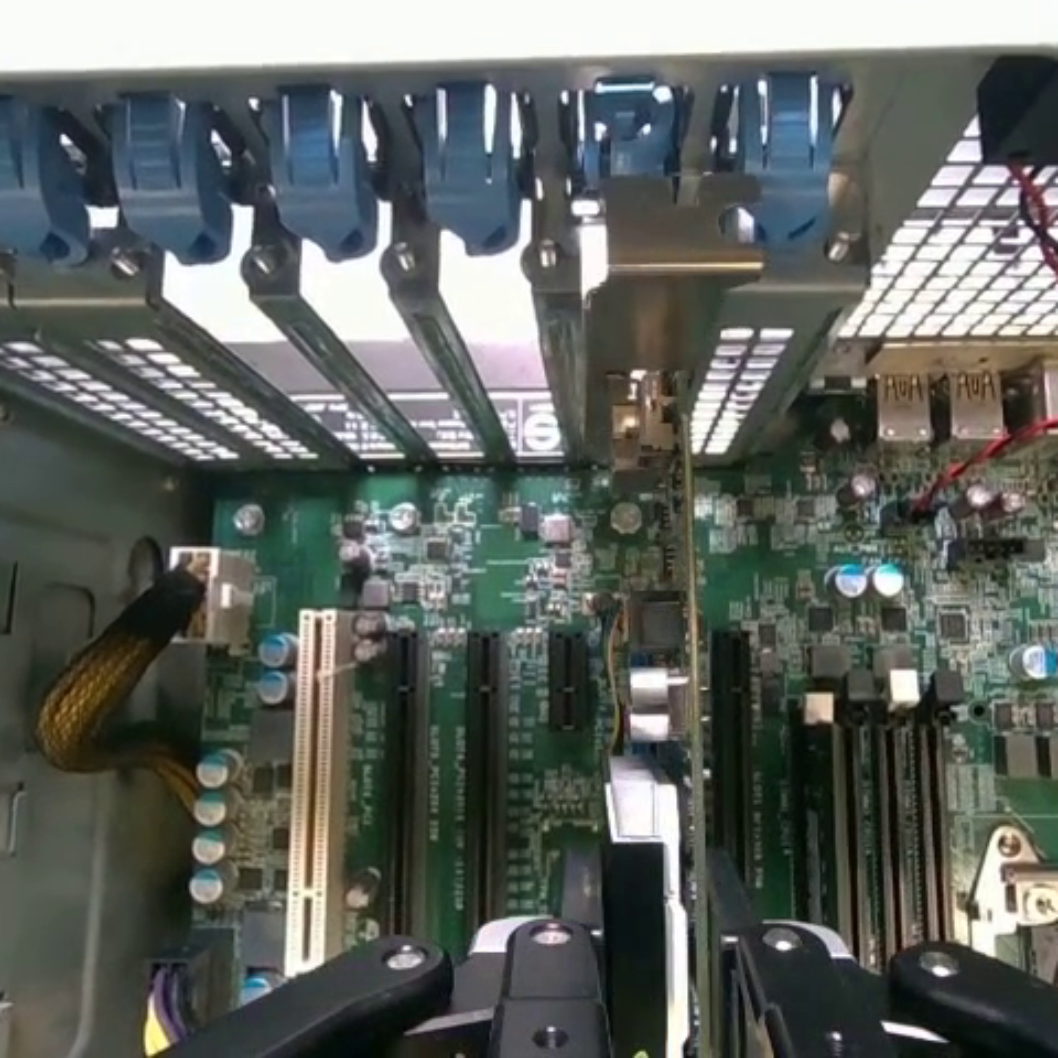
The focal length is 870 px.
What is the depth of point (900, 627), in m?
0.221
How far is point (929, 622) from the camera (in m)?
0.221
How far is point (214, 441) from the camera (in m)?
0.203
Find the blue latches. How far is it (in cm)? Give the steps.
Location: (472, 155)
Endpoints: (427, 173), (512, 164)
Apparent span = sqrt((512 - 427)**2 + (173 - 164)**2) = 85 px
Physical span ~ 1.1 cm
Depth = focal length * physical span / apparent span = 870 * 1.1 / 85 = 11.3 cm
